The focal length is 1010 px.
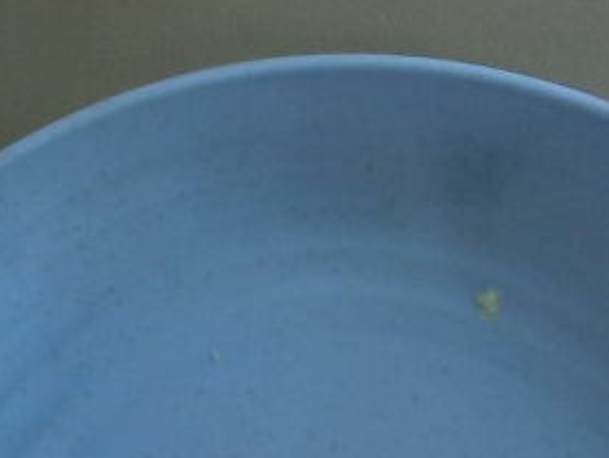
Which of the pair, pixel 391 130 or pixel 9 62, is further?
pixel 9 62

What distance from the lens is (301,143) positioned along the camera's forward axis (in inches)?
7.27

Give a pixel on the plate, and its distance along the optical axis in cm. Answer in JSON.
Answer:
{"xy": [191, 312], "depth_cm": 19.5}

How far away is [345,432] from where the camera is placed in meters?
0.19

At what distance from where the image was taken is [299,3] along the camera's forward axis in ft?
0.68

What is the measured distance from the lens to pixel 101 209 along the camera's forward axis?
0.19m

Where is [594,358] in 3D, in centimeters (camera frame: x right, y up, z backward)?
(5.3, -2.3, -19.3)

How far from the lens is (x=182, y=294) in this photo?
7.65 inches

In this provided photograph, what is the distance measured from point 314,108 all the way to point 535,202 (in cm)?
4.3

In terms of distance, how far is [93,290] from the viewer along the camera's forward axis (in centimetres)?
19.0

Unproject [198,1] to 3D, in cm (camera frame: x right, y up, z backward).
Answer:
(-2.2, 4.8, -20.8)

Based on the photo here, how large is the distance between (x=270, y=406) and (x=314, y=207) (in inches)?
1.51

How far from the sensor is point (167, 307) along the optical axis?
19.5 centimetres

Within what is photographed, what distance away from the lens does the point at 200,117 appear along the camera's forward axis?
0.18 m

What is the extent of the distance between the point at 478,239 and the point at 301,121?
0.132 feet

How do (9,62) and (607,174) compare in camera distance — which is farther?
(9,62)

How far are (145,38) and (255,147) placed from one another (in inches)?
1.64
